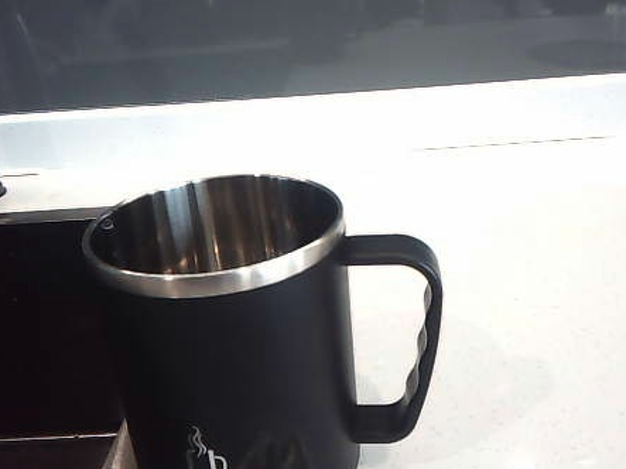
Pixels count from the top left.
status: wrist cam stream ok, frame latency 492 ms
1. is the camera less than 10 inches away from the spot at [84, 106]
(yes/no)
No.
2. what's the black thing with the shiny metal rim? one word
Mug
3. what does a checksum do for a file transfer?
It lets the receiver check whether the data was corrupted along the way.
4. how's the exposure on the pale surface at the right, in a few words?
Very bright, nearly washed out
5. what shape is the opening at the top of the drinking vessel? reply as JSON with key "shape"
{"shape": "round"}
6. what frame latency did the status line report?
The reported frame latency is 492 ms.
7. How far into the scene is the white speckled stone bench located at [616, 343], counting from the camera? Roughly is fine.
Roughly 12 inches.
